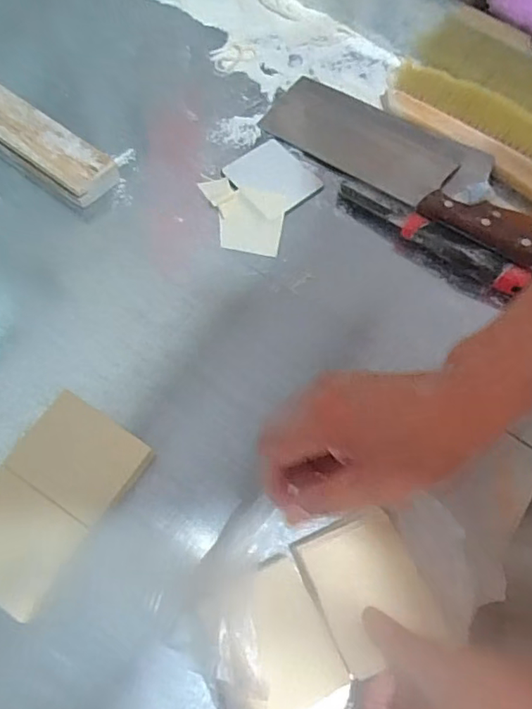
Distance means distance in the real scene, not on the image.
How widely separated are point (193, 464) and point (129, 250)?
21.9cm

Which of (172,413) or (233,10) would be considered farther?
(233,10)

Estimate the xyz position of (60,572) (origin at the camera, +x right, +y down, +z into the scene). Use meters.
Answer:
(-0.153, 0.161, 0.410)

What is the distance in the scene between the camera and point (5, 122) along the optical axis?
54.3 centimetres

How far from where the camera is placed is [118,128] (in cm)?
58.8

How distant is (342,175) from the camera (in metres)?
0.599

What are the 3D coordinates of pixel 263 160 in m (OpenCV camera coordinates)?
(-0.003, -0.211, 0.593)

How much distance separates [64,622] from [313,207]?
435 millimetres

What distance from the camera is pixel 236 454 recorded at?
0.473 metres

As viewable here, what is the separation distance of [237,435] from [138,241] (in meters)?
0.217

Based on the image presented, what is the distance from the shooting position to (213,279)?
0.534 meters

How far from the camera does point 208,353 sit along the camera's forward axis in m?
0.500

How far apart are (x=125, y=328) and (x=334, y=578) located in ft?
0.901

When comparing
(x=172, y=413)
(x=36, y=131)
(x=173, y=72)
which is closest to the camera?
(x=172, y=413)

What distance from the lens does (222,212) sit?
0.562m

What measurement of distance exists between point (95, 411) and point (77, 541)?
10.1 centimetres

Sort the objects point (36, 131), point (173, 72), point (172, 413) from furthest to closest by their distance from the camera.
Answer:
point (173, 72), point (36, 131), point (172, 413)

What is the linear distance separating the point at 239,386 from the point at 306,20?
1.653ft

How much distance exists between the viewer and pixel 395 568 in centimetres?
42.3

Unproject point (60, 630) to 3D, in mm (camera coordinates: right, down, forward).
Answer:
(-150, 200, 403)

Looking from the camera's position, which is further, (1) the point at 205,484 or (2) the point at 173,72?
(2) the point at 173,72

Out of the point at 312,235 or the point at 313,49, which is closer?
the point at 312,235

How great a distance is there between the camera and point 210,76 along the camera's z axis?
648mm
